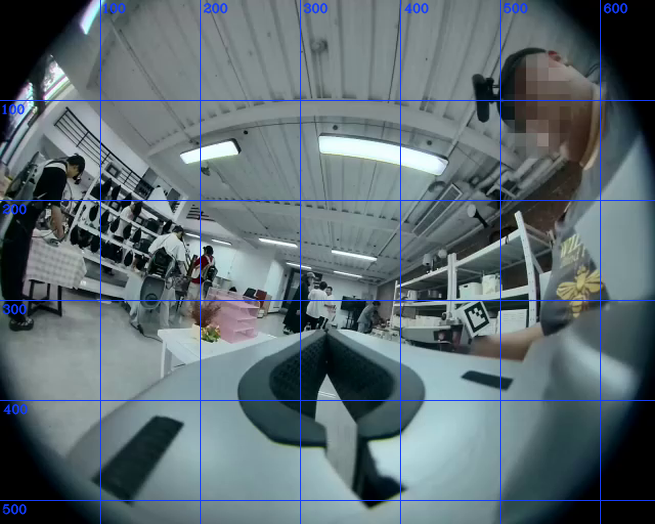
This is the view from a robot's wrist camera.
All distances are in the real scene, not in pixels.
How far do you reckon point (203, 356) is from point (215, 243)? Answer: about 21.1ft
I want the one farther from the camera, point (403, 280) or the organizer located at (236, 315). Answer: point (403, 280)
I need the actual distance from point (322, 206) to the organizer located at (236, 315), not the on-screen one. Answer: about 8.1ft
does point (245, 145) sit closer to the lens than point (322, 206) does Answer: yep
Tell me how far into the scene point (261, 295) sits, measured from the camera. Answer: about 16.9ft
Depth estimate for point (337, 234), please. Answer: about 12.8ft
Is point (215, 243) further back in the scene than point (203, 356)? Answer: yep
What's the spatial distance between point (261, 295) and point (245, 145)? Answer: about 15.2ft
